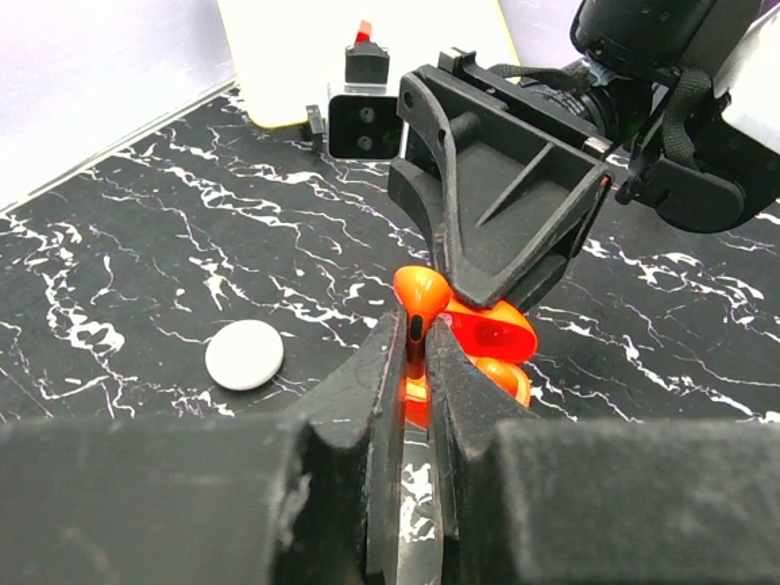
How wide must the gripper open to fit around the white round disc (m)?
0.049m.
